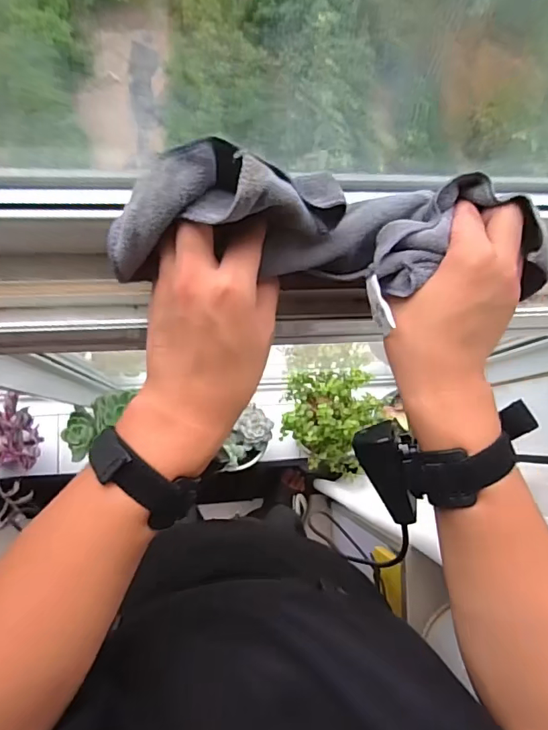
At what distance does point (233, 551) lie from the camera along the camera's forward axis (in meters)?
0.48

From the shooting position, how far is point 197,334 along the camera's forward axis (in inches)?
11.08

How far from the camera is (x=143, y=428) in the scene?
289 millimetres

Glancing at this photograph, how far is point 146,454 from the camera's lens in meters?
0.28

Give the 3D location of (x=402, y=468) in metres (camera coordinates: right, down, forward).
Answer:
(0.087, 0.071, 0.327)

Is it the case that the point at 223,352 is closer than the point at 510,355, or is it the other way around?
the point at 223,352

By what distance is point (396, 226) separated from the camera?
30.5cm

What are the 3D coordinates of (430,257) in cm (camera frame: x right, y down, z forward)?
(9.8, -6.7, 30.6)

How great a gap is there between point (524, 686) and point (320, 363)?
34.64 inches

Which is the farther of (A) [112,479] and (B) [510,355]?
(B) [510,355]

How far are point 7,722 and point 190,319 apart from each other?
0.755 ft

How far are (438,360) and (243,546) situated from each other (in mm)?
304

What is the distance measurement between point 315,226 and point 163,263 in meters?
0.10

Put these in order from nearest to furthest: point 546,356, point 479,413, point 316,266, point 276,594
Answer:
point 479,413
point 316,266
point 276,594
point 546,356

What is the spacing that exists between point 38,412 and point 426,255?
3.350 ft

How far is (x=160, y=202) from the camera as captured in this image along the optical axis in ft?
0.90

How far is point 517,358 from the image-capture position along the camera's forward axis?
0.89m

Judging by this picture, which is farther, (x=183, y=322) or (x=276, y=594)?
(x=276, y=594)

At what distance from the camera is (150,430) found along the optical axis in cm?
28.6

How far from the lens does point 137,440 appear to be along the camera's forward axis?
11.33 inches

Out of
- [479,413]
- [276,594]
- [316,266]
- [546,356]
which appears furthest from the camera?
[546,356]

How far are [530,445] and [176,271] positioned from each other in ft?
2.78

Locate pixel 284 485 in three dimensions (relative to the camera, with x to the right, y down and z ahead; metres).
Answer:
(0.030, 0.363, 1.446)
